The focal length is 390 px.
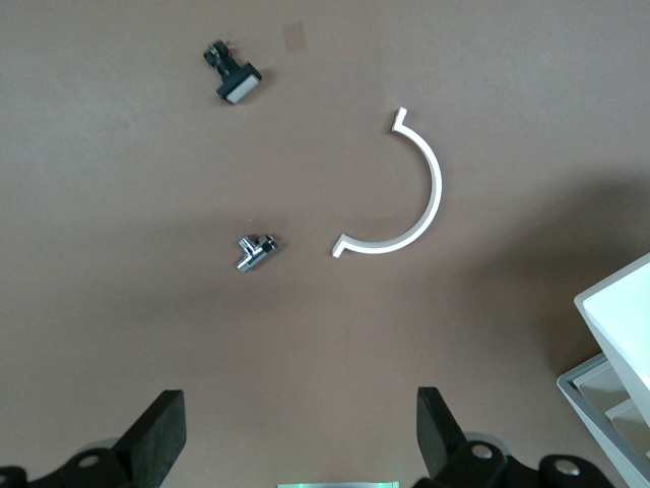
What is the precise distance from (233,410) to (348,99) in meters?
0.467

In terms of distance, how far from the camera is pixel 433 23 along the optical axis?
44.2 cm

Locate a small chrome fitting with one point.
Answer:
(255, 252)

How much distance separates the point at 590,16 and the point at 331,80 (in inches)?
11.61

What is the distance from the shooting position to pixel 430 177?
486mm

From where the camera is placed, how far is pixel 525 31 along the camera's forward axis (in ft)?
1.444

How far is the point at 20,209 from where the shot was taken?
51.6 cm

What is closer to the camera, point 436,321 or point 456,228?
point 456,228

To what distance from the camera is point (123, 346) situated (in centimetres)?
56.5

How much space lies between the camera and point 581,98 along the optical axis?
1.497 feet

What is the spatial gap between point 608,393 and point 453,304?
0.788 ft

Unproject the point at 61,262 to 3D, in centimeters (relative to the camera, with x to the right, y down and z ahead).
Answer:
(-36.5, 2.0, 53.4)

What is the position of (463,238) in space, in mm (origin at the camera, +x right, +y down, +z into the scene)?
(174, -13, 506)

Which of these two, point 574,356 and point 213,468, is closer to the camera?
point 574,356

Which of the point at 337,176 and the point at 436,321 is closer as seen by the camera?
the point at 337,176

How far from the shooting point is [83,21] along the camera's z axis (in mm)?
454

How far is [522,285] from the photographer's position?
520 mm

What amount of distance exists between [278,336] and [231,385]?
110mm
